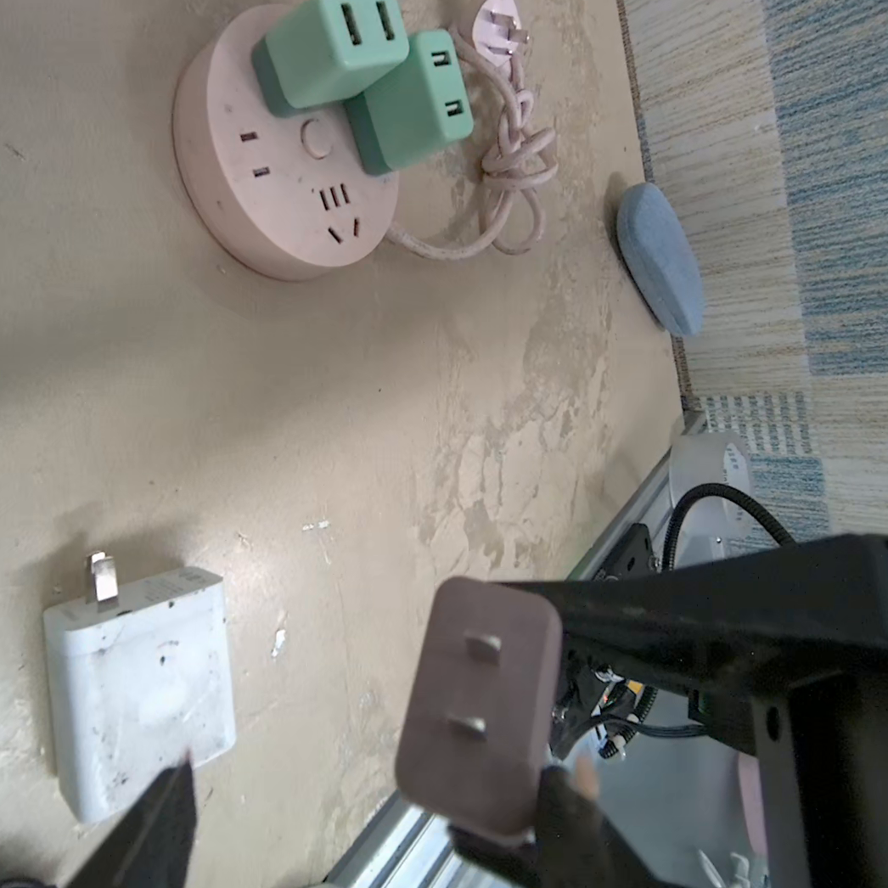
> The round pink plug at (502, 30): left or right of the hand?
Right
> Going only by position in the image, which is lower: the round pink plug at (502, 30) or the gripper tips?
The gripper tips
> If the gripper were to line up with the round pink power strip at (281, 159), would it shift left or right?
Left
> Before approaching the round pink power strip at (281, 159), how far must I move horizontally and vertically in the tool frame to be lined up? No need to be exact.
Left by 4 centimetres, up by 6 centimetres
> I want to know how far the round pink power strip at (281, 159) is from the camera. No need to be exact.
23 centimetres
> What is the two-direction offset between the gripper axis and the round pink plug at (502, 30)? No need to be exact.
Right by 8 centimetres, up by 12 centimetres
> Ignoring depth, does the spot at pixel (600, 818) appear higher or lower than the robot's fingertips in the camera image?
Lower
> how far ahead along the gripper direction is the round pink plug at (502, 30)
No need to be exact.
35 centimetres
